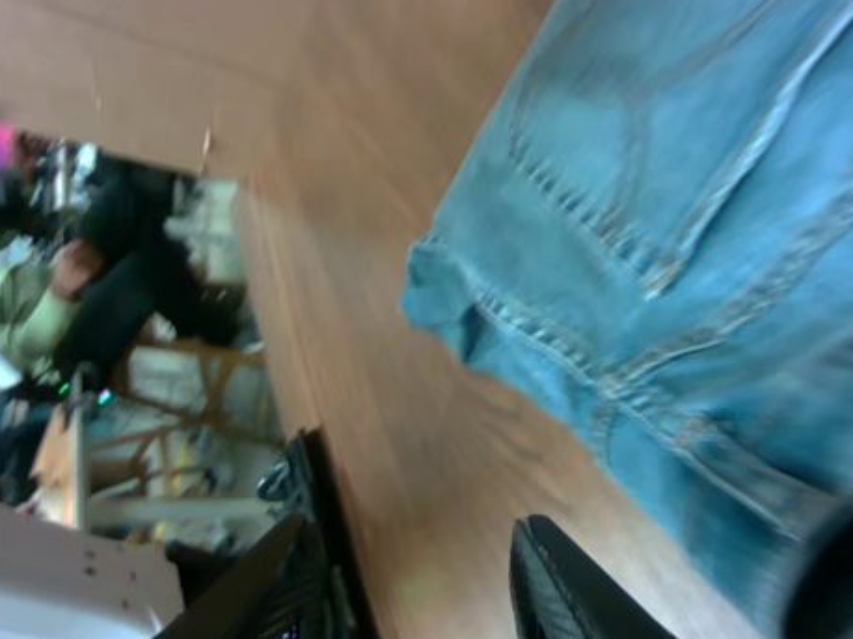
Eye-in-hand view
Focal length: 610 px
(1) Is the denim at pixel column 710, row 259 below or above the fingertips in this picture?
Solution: above
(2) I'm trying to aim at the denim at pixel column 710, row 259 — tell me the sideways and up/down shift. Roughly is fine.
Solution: 0.11m to the right; 0.00m up
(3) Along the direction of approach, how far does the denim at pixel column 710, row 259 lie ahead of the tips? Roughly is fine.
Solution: 0.14m
